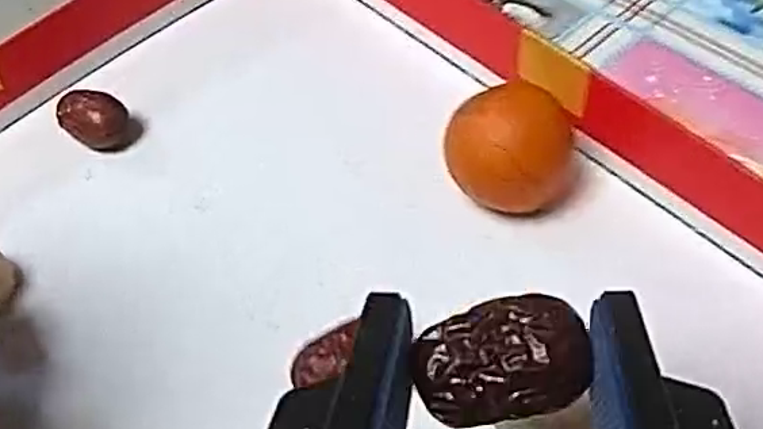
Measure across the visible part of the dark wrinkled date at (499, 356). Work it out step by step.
Real size ≈ 1.8 cm
Opposite edges: (484, 302), (519, 422)
Size in the image = √((519 − 484)² + (422 − 302)²) = 125 px
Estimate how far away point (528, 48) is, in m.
0.22
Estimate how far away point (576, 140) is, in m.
0.22
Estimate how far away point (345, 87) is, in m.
0.24
